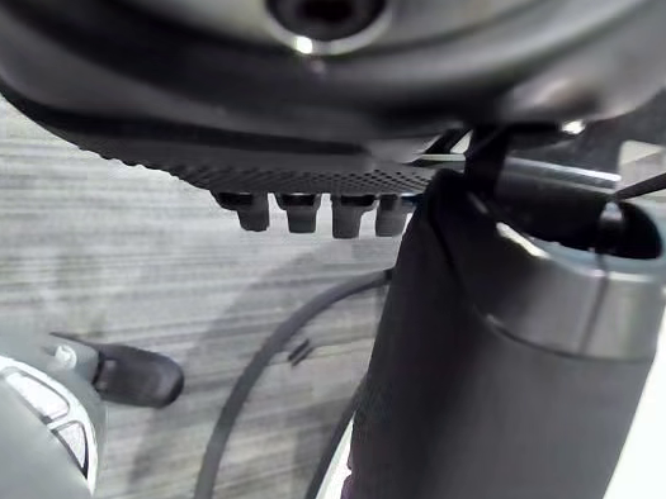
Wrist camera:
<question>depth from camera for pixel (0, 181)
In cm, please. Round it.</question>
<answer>approx. 51 cm</answer>
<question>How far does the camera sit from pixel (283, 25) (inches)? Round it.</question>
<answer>approx. 2 in</answer>
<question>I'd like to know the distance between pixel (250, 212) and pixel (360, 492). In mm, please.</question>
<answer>approx. 88 mm</answer>
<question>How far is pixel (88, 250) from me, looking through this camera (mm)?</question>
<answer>approx. 537 mm</answer>
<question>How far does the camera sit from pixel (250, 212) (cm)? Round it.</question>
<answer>approx. 13 cm</answer>
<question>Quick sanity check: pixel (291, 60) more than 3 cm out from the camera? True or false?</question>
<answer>true</answer>
